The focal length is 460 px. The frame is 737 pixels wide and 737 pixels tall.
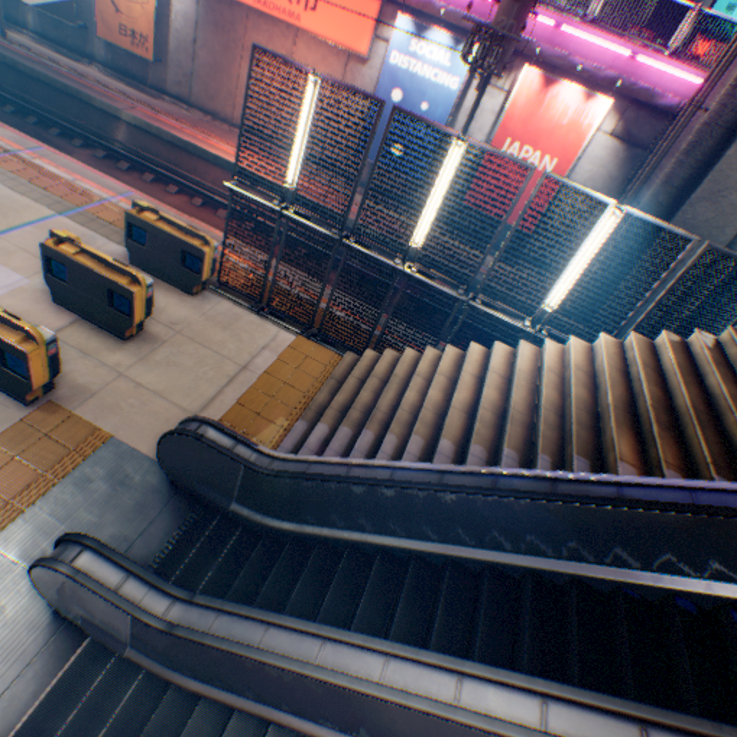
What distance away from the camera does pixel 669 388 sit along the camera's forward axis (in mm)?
6622

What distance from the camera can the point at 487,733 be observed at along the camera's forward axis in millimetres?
3123

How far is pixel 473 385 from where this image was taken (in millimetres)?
7794

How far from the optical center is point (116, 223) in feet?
35.8

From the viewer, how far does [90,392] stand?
730 cm

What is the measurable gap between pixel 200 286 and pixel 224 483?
5.28m

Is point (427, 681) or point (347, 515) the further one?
point (347, 515)

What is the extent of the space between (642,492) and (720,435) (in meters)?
2.17

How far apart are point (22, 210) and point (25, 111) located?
31.0ft

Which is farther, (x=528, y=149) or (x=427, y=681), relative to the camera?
(x=528, y=149)

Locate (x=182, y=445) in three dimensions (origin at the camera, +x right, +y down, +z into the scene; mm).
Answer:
(-2469, 1015, 6070)

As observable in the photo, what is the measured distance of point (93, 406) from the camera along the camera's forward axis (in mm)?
7131

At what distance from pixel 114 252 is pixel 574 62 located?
1373 cm

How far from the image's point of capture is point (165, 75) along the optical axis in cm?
1771

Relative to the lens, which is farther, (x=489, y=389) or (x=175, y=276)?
(x=175, y=276)

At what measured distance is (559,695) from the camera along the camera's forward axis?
317cm

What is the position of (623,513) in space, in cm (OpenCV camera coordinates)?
(225, 128, 426)

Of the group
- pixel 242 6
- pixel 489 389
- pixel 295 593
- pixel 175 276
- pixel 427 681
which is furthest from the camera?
pixel 242 6

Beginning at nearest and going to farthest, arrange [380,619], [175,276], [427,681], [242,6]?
[427,681] < [380,619] < [175,276] < [242,6]

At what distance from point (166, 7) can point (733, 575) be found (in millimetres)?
22142

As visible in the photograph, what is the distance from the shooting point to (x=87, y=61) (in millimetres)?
18290

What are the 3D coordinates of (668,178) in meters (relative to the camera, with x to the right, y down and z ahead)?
(8.01, -5.12, 12.55)

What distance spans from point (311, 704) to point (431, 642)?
1.32 metres
